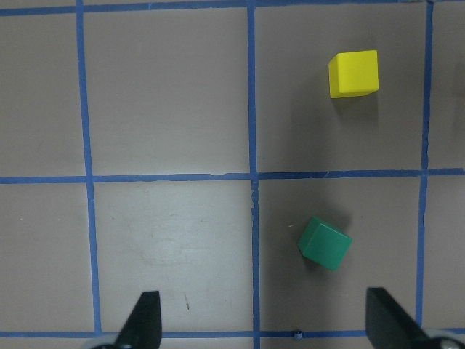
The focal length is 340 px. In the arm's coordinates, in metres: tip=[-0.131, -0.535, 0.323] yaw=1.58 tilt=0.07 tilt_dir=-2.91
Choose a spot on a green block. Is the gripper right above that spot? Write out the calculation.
Green block: pixel (323, 243)
Going straight down, the gripper lands at: (248, 205)
Offset right in the image ≈ 0.095 m
Offset up in the image ≈ -0.045 m
Image right, in the arm's axes = (cos(yaw), sin(yaw)) = (cos(1.58), sin(1.58)) = (-0.009, 1.000)
Image up, in the arm's axes = (-sin(yaw), cos(yaw)) = (-1.000, -0.009)
Move = offset right × image right + offset up × image up = 0.095 × (-0.009, 1.000) + (-0.045) × (-1.000, -0.009) = (0.044, 0.095) m
Target = tip + move = (-0.131, -0.535) + (0.044, 0.095) = (-0.087, -0.440) m
Length of the move = √(0.044² + 0.095²) = 0.105 m
Lined up (within 0.02 m)? 0.105 ≥ 0.02, so no
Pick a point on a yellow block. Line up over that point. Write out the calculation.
Yellow block: pixel (352, 69)
Going straight down, the gripper lands at: (248, 205)
Offset right in the image ≈ 0.132 m
Offset up in the image ≈ 0.174 m
Image right, in the arm's axes = (cos(yaw), sin(yaw)) = (cos(1.58), sin(1.58)) = (-0.009, 1.000)
Image up, in the arm's axes = (-sin(yaw), cos(yaw)) = (-1.000, -0.009)
Move = offset right × image right + offset up × image up = 0.132 × (-0.009, 1.000) + 0.174 × (-1.000, -0.009) = (-0.175, 0.130) m
Target = tip + move = (-0.131, -0.535) + (-0.175, 0.130) = (-0.306, -0.405) m
Length of the move = √((-0.175)² + 0.130²) = 0.218 m
Lined up before moving (within 0.02 m)? 0.218 ≥ 0.02, so no
